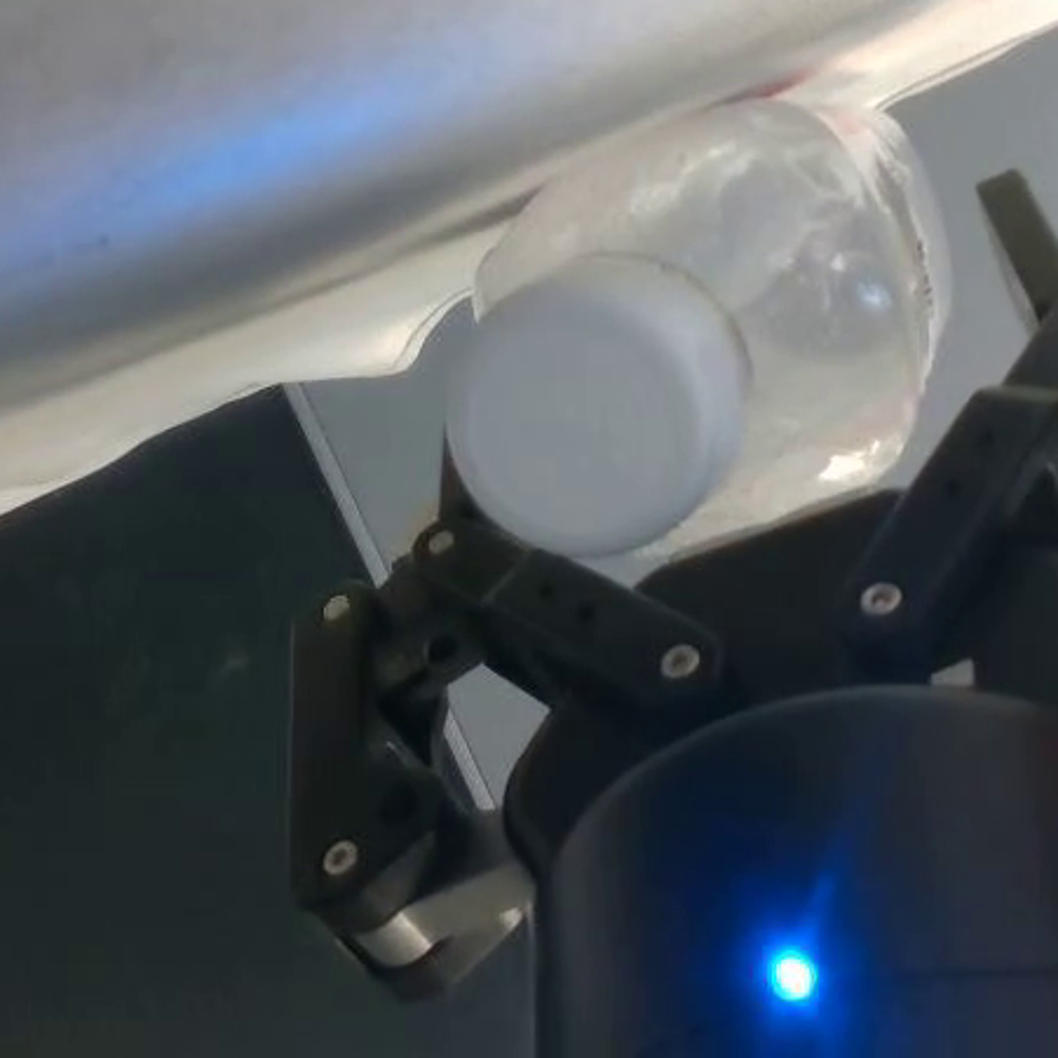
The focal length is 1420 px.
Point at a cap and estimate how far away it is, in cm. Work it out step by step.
Position in the image: (592, 414)
Opposite edges: (495, 304), (697, 506)
Size in the image = √((697 − 495)² + (506 − 304)²) = 286 px
Physical size ≈ 3.0 cm
Distance = focal length × physical size ÷ size in the image = 1420 × 3.0 ÷ 286 = 14.9 cm
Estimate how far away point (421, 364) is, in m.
1.324
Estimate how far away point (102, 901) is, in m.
0.989
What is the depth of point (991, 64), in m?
1.077
